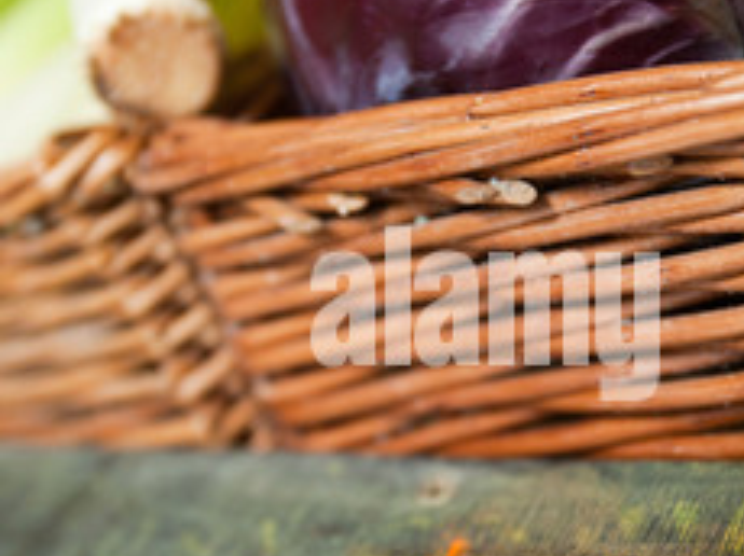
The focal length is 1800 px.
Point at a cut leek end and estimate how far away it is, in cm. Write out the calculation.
Pixel: (160, 63)
Edges: (88, 66), (224, 59)
Span in the image = √((224 - 88)² + (66 - 59)²) = 136 px
Actual span ≈ 3.4 cm
Distance = focal length × actual span / span in the image = 1800 × 3.4 / 136 = 45.0 cm
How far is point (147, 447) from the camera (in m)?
0.520
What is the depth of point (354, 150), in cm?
40.6
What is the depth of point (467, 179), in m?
0.399
